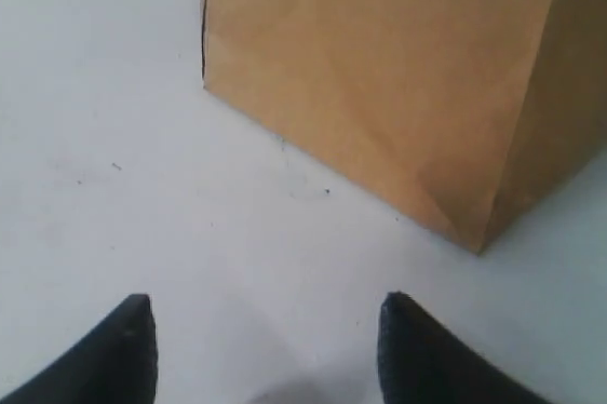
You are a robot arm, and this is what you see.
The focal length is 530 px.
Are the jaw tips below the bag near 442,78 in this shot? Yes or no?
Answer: Yes.
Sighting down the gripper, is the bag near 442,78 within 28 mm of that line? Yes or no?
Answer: No.
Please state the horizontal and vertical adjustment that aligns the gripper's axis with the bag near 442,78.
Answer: Right 4.7 cm, up 5.0 cm.
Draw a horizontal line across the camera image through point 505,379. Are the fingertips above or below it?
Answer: Above.
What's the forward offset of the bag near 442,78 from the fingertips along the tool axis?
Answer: About 4.2 cm.
